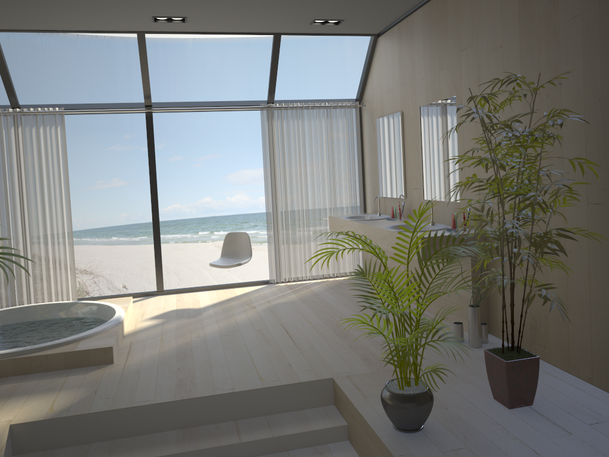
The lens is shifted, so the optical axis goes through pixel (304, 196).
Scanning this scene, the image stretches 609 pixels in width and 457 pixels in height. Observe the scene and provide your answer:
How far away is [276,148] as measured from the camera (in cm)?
608

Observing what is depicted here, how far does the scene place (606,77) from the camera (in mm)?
2767

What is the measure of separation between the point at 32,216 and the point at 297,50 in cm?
1197

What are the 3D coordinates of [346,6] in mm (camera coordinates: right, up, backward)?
(375, 1705, -4710)

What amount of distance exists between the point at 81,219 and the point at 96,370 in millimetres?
12340

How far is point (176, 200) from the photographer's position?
1594 centimetres

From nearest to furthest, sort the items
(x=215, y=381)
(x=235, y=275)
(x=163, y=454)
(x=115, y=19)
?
(x=163, y=454), (x=215, y=381), (x=115, y=19), (x=235, y=275)

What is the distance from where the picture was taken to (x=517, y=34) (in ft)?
11.3

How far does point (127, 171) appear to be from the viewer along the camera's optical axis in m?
15.5

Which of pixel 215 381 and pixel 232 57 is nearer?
pixel 215 381

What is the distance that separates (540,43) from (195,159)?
1364 cm

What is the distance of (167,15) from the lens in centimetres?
470

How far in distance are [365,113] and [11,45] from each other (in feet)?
38.7

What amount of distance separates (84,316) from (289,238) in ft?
7.57

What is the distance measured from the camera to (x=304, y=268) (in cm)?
622

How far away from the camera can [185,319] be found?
4849mm

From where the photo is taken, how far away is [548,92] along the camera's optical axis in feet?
10.5

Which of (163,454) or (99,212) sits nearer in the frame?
(163,454)

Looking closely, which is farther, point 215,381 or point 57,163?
point 57,163

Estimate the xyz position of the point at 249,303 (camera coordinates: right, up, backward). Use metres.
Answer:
(-0.56, -1.08, -5.34)

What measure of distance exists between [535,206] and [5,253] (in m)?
2.49

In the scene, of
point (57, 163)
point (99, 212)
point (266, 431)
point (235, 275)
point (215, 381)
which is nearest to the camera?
point (266, 431)

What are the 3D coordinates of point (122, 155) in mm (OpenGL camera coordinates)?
(-5337, 1226, -15415)
